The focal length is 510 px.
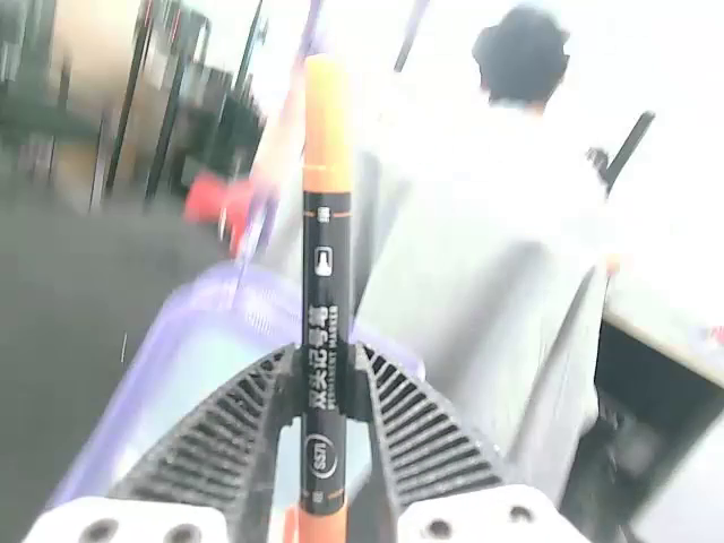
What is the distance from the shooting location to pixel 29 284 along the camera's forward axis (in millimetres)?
497

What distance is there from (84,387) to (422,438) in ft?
1.351

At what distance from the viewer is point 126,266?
588mm

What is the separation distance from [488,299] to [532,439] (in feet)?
0.646

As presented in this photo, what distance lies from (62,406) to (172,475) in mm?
381

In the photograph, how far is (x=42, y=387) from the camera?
40.5 centimetres

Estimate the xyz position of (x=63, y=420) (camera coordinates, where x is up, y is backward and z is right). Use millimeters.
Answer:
(-113, -389, -234)

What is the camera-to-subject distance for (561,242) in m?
0.652

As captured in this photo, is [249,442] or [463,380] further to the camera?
[463,380]

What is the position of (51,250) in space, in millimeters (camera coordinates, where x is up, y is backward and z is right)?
(23, -555, -347)

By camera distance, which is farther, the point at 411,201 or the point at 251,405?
the point at 411,201

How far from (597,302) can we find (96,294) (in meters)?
0.599

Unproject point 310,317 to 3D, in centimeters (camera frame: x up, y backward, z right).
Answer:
(-1.2, -13.0, -1.5)

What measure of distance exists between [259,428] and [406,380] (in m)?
0.035

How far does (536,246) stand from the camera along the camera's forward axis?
0.665 meters

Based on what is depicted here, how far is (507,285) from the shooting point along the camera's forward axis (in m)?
0.685

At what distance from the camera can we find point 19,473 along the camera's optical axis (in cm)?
34.1

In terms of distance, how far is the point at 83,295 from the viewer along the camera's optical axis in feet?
1.692

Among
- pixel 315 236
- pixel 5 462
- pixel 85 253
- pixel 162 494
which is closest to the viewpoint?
pixel 162 494

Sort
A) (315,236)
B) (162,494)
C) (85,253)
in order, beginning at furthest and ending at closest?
(85,253) → (315,236) → (162,494)

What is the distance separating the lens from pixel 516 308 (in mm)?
679

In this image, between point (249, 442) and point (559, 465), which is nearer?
point (249, 442)

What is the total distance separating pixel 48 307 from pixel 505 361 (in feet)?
1.744
